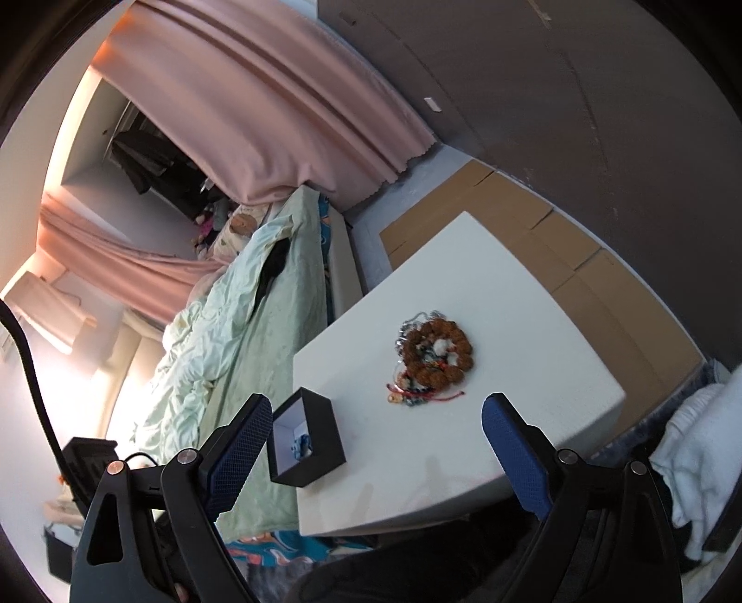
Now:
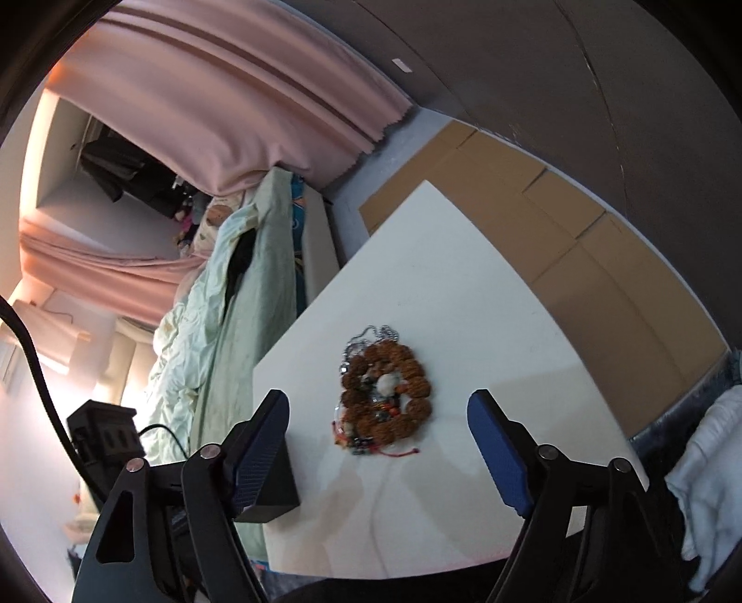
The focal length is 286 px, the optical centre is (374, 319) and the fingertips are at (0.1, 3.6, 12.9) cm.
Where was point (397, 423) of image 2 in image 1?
[450, 371]
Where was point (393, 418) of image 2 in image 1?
[445, 369]
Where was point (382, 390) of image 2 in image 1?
[437, 349]
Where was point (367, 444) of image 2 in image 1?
[422, 393]
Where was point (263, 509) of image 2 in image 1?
[300, 474]
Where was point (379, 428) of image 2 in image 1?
[435, 376]
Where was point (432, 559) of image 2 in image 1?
[479, 477]
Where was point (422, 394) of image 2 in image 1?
[468, 351]
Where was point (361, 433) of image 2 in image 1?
[419, 382]
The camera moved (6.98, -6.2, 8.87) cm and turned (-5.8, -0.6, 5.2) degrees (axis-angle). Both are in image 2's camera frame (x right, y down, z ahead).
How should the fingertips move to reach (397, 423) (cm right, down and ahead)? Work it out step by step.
Match in image 1: (450, 371)
Lens distortion: small
Without the rotation = (450, 371) rotated by (5.8, 0.6, -5.2) degrees = (455, 335)
Disparity in y = 335 - 423 = -88 px
Pixels from centre = 335 - 319 = 16 px
Depth = (focal length * move down - pixels from centre * move ahead) / disparity = (286 * (-6.2) - 16 * 8.87) / (-88) = (-1773.2 - 141.92) / (-88) = -1915.12 / (-88) = 21.8 cm
Right of the camera ≈ 1.8 cm
Down from the camera ≈ 8.3 cm
From the fingertips = (right, down, depth) - fingertips = (1.8, 8.3, 21.8) - (0.1, 3.6, 12.9) = (1.7, 4.7, 8.9) cm
Is that point where the fingertips would close? no
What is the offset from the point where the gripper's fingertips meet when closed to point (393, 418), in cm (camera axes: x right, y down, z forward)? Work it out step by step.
Match in image 1: (445, 369)
Lens distortion: small
Without the rotation = (445, 369) rotated by (5.8, 0.6, -5.2) degrees = (450, 333)
Disparity in y = 333 - 418 = -85 px
Pixels from centre = 333 - 319 = 14 px
Depth = (focal length * move down - pixels from centre * move ahead) / disparity = (286 * (-6.2) - 14 * 8.87) / (-85) = (-1773.2 - 124.18) / (-85) = -1897.38 / (-85) = 22.3 cm
Right of the camera ≈ 1.6 cm
Down from the camera ≈ 8.0 cm
From the fingertips = (right, down, depth) - fingertips = (1.6, 8.0, 22.3) - (0.1, 3.6, 12.9) = (1.5, 4.4, 9.4) cm
Is that point where the fingertips would close? no
